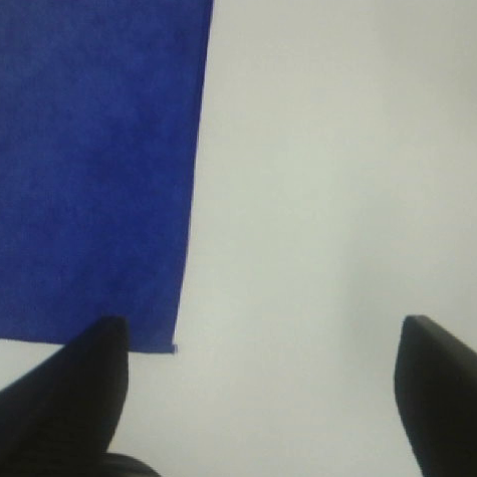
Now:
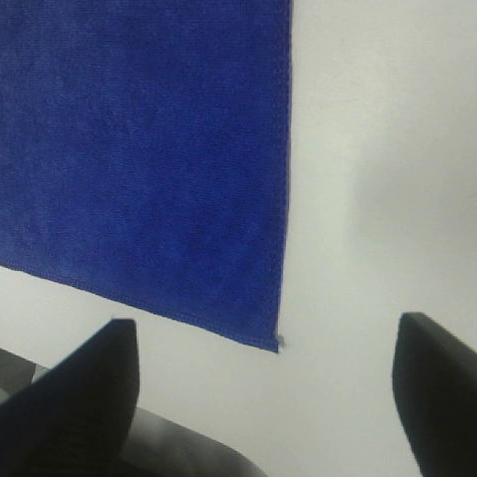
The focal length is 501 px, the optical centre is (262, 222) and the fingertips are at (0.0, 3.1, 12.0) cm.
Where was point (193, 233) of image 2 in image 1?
[116, 278]
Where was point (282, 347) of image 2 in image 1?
[177, 352]
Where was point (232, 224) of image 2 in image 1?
[147, 269]
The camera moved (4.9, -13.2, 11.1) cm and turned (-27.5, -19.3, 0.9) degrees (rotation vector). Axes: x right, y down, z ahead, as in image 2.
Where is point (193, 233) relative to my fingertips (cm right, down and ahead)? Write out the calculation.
Same point in image 1: (116, 278)
Lens distortion: small
With the camera's turn undone = (116, 278) rotated by (27.5, 19.3, -0.9) degrees = (287, 30)
Parallax in y = 30 - 233 = -203 px
Pixels from centre = 30 - 222 = -192 px
Depth = (focal length × move down - pixels from centre × move ahead) / parallax = (501 × (-13.2) - (-192) × 11.1) / (-203) = (-6613.2 - (-2131.2)) / (-203) = -4482 / (-203) = 22.1 cm
Right of the camera = (x - centre x) × depth / focal length = (193 - 262) × 22.1 / 501 = -3.0 cm
Down from the camera = (y - centre y) × depth / focal length = (233 - 222) × 22.1 / 501 = 0.5 cm
Offset = (right, down, depth) - fingertips = (-3.0, 0.5, 22.1) - (0.0, 3.1, 12.0) = (-3.0, -2.6, 10.1) cm
Between the fingers? no
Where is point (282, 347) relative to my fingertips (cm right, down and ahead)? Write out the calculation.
Same point in image 1: (177, 352)
Lens distortion: small
With the camera's turn undone = (177, 352) rotated by (27.5, 19.3, -0.9) degrees = (351, 104)
Parallax in y = 104 - 347 = -243 px
Pixels from centre = 104 - 222 = -118 px
Depth = (focal length × move down - pixels from centre × move ahead) / parallax = (501 × (-13.2) - (-118) × 11.1) / (-243) = (-6613.2 - (-1309.8)) / (-243) = -5303.4 / (-243) = 21.8 cm
Right of the camera = (x - centre x) × depth / focal length = (282 - 262) × 21.8 / 501 = 0.9 cm
Down from the camera = (y - centre y) × depth / focal length = (347 - 222) × 21.8 / 501 = 5.4 cm
Offset = (right, down, depth) - fingertips = (0.9, 5.4, 21.8) - (0.0, 3.1, 12.0) = (0.9, 2.3, 9.8) cm
Between the fingers? no
